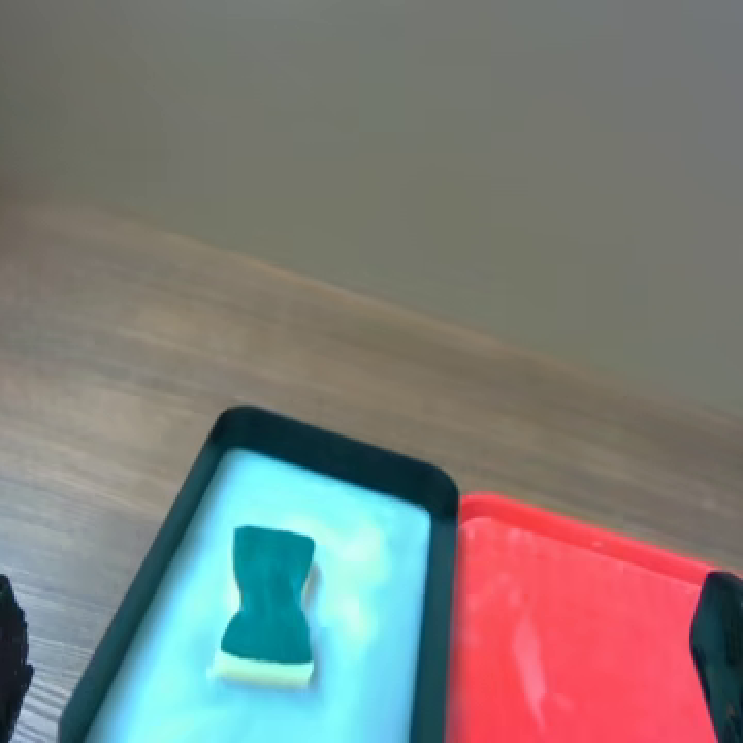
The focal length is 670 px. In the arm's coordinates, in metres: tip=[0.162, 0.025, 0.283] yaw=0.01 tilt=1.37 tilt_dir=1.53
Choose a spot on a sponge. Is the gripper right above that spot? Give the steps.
Sponge: at (265, 653)
Spot straight below the gripper: below the picture
Gap right in the picture ≈ 0.020 m
Gap up in the picture ≈ 0.143 m
Picture right, in the arm's axes = (cos(yaw), sin(yaw)) = (cos(0.01), sin(0.01)) = (1.000, 0.010)
Picture up, in the arm's axes = (-sin(yaw), cos(yaw)) = (-0.010, 1.000)
Move = gap right × picture right + gap up × picture up = 0.020 × (1.000, 0.010) + 0.143 × (-0.010, 1.000) = (0.019, 0.143) m
Target = tip + move = (0.162, 0.025) + (0.019, 0.143) = (0.181, 0.168) m
Length of the move = √(0.019² + 0.143²) = 0.144 m
Lined up (within 0.02 m)? 0.144 ≥ 0.02, so no
